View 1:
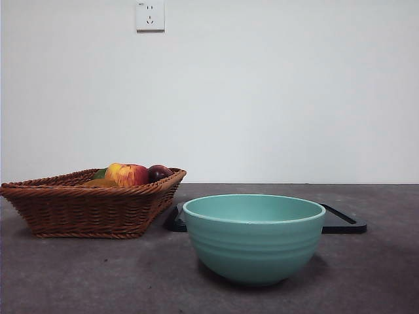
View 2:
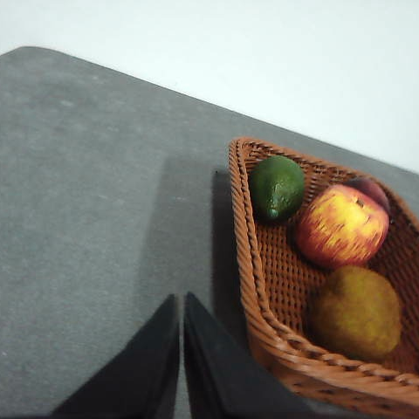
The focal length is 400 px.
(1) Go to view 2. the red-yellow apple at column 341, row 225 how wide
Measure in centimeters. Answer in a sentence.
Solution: The width across the red-yellow apple at column 341, row 225 works out to 6.6 centimetres.
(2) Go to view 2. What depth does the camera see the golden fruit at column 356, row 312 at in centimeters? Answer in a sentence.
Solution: The distance from the camera to the golden fruit at column 356, row 312 is 25.7 centimetres.
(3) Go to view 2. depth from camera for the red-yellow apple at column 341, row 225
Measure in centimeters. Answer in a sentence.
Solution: The distance between the lens and the red-yellow apple at column 341, row 225 is 32.5 centimetres.
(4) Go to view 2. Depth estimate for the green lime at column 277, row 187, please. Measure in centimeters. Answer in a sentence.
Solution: Relative to the camera, the green lime at column 277, row 187 sits at a depth of 36.9 centimetres.
